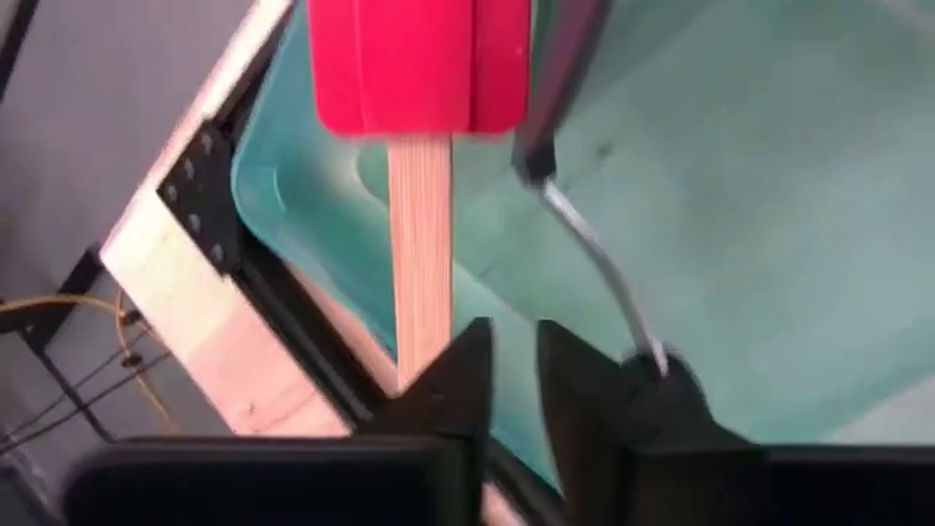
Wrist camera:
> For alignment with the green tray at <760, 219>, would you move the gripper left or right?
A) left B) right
B)
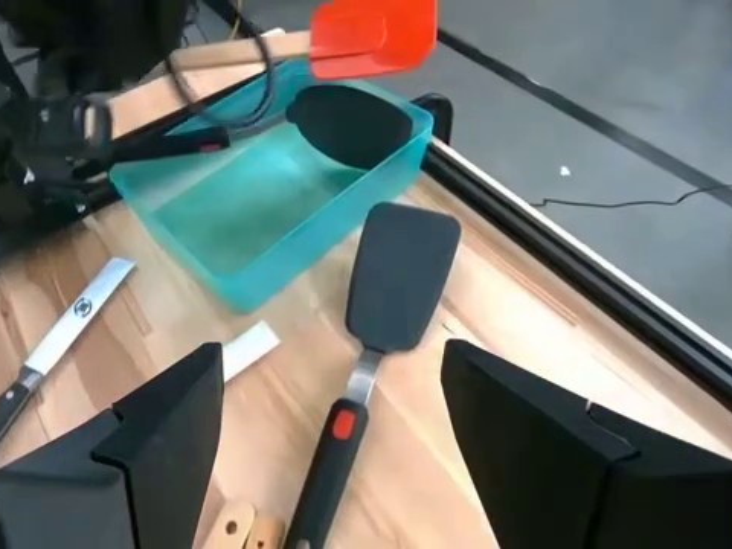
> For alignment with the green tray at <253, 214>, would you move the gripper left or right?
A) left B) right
A)
